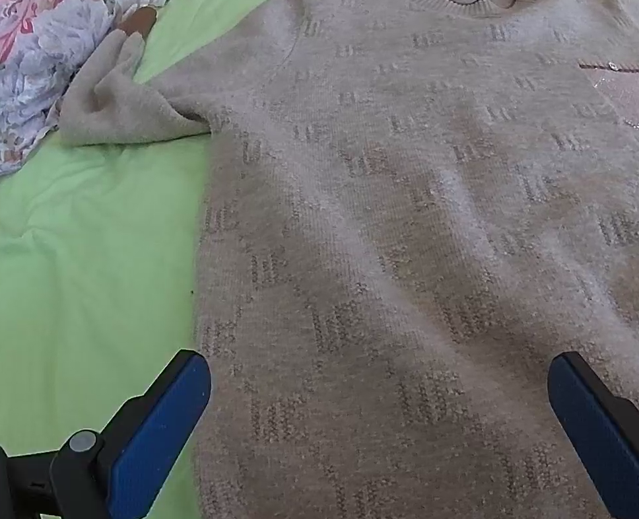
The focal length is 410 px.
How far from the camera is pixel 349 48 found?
319 millimetres

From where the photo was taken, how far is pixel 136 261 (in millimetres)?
250

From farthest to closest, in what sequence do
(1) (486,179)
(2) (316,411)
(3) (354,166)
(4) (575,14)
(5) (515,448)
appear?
1. (4) (575,14)
2. (3) (354,166)
3. (1) (486,179)
4. (2) (316,411)
5. (5) (515,448)

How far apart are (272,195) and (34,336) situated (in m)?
0.20

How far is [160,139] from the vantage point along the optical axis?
316mm

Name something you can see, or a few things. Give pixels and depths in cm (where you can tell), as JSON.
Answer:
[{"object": "beige knit sweater", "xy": [453, 222], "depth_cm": 19.8}, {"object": "green sheet", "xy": [56, 269], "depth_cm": 26.3}, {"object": "floral cloth", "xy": [36, 36]}]

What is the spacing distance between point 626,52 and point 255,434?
41.8cm

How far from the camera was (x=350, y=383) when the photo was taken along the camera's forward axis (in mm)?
165

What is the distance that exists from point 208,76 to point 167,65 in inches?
3.76

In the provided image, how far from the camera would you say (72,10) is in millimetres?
387

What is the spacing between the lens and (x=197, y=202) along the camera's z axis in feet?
0.87

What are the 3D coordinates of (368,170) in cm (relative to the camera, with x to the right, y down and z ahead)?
(2.8, -5.3, 23.6)

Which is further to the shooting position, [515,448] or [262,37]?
[262,37]

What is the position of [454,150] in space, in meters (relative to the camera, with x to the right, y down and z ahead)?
(0.081, -0.067, 0.232)

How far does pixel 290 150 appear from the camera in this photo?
25.5 cm

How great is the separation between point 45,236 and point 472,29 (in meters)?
0.41

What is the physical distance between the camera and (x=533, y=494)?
4.71 inches

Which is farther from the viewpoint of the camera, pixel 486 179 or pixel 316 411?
pixel 486 179
